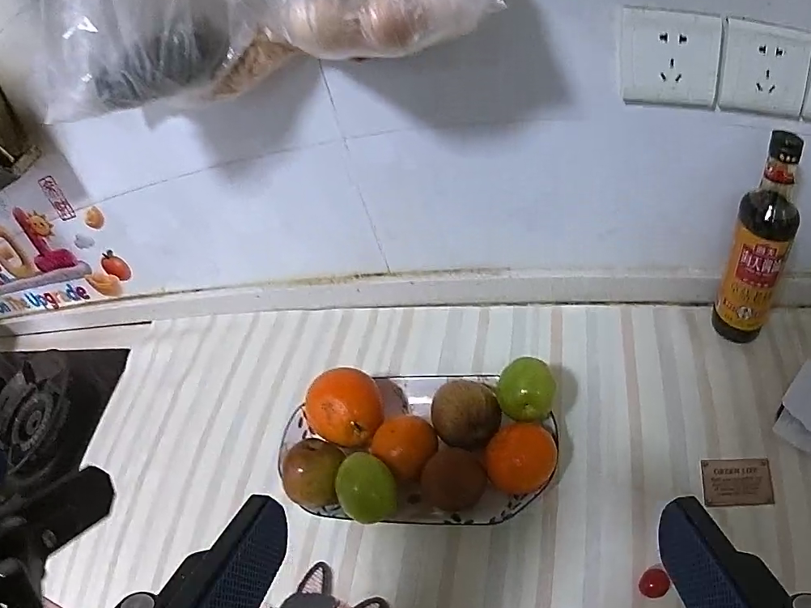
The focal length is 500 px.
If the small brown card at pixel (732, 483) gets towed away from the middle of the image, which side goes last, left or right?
Left.
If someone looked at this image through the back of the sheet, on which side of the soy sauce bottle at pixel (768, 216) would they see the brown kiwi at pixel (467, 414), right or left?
Right.
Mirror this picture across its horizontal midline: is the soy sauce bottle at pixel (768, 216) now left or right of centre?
Right.
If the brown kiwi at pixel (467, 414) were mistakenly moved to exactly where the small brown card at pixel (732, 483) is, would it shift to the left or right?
Right.
